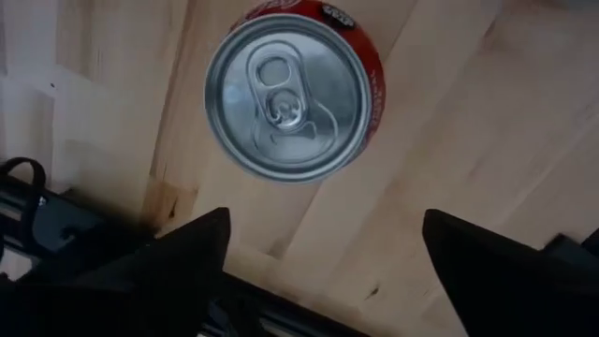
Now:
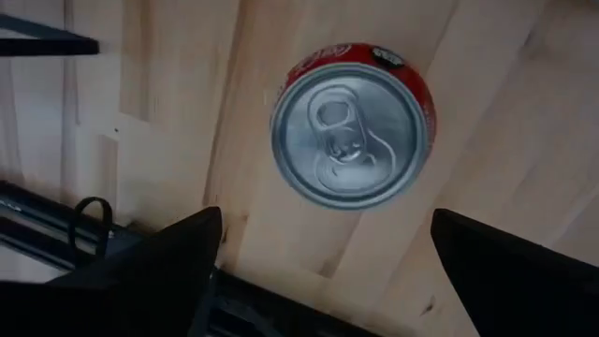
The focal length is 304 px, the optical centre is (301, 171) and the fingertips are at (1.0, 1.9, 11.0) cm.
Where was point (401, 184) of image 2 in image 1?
[344, 157]
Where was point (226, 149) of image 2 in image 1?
[178, 116]
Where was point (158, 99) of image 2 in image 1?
[102, 54]
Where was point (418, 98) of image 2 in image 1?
[366, 65]
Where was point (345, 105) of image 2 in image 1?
[287, 63]
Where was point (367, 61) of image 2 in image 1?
[314, 17]
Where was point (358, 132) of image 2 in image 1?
[299, 96]
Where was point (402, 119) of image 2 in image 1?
[347, 86]
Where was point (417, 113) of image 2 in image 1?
[363, 81]
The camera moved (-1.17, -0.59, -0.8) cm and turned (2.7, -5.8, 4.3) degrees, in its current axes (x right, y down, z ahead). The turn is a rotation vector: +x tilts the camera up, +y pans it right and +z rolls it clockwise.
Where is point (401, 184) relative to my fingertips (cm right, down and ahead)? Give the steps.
Match in image 1: (344, 157)
Lens distortion: small
Corrected for the turn = (344, 157) rotated by (-2.7, 5.8, -4.3) degrees = (375, 167)
Parallax in x = 375 - 401 = -26 px
Pixels from centre = 375 - 301 = 74 px
Depth = (focal length · move right - pixels from centre · move ahead) / parallax = (304 · (-1.17) - 74 · (-0.8)) / (-26) = (-355.68 - (-59.2)) / (-26) = -296.48 / (-26) = 11.4 cm
Right of the camera = (x - centre x) · depth / focal length = (401 - 301) · 11.4 / 304 = 3.8 cm
Down from the camera = (y - centre y) · depth / focal length = (184 - 171) · 11.4 / 304 = 0.5 cm
From the fingertips = (right, down, depth) - fingertips = (3.8, 0.5, 11.4) - (1.0, 1.9, 11.0) = (2.8, -1.4, 0.4) cm
Between the fingers? maybe
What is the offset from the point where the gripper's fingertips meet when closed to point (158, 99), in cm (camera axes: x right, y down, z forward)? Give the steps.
Match in image 1: (102, 54)
Lens distortion: small, but the point shifts too little to triangulate reliably
Depth ≈ 24.7 cm
Right of the camera = (x - centre x) · depth / focal length = (158 - 301) · 24.7 / 304 = -11.6 cm
Down from the camera = (y - centre y) · depth / focal length = (99 - 171) · 24.7 / 304 = -5.8 cm
From the fingertips = (right, down, depth) - fingertips = (-11.6, -5.8, 24.7) - (1.0, 1.9, 11.0) = (-12.6, -7.7, 13.7) cm
Between the fingers? no
